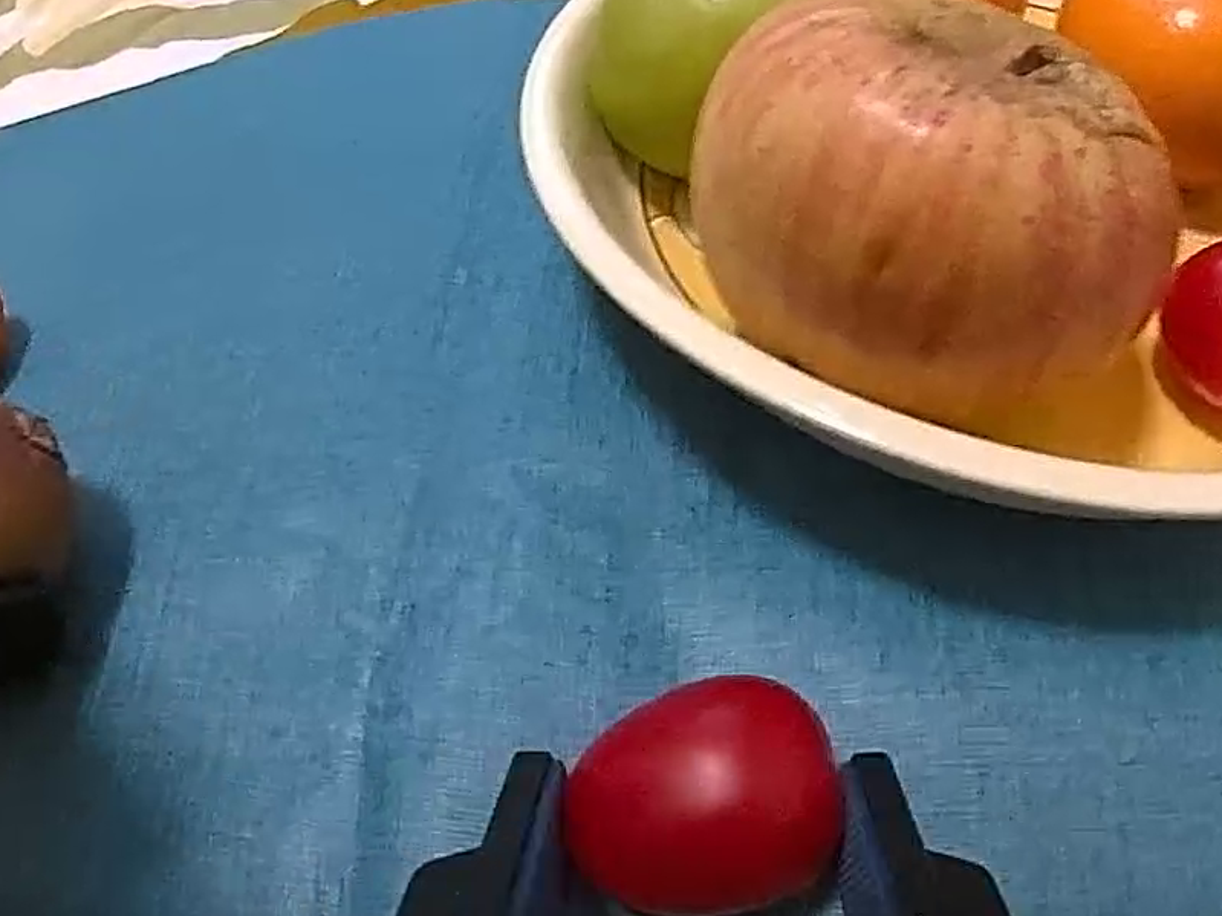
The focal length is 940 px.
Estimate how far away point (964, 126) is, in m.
0.10
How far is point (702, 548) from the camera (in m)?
0.15
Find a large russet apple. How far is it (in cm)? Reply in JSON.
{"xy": [933, 207], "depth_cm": 10.0}
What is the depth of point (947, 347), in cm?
11.0
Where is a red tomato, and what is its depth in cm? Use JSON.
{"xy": [711, 800], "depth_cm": 10.7}
